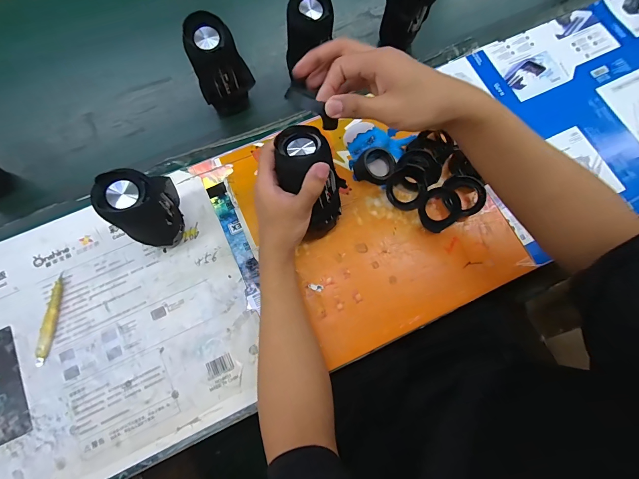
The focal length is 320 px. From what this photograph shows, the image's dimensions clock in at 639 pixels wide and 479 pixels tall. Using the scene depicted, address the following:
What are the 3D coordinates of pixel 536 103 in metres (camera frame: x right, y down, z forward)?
(0.384, -0.241, 0.563)

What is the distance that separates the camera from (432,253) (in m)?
0.484

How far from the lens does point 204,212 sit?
1.618 feet

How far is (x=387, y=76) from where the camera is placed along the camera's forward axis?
0.314 m

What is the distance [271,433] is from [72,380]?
0.946ft

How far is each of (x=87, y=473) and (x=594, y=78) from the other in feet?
3.269

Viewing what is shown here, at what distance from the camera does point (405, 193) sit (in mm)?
509

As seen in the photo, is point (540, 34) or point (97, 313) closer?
point (97, 313)

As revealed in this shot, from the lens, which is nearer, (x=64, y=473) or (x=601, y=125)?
(x=64, y=473)

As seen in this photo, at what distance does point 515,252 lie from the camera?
486 mm

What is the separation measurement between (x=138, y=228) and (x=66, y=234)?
192 mm

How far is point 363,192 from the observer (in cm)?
51.1

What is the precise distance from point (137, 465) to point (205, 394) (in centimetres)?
11.6

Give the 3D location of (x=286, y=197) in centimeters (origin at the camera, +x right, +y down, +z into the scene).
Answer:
(-3.9, -5.0, 37.8)

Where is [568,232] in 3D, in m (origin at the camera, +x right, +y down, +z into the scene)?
(0.282, -0.008, 0.361)

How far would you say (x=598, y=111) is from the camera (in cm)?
55.3

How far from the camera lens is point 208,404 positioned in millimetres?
426

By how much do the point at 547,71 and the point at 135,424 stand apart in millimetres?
863

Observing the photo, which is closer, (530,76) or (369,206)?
(369,206)

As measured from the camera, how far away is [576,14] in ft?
1.973

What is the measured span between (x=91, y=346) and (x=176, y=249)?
172mm
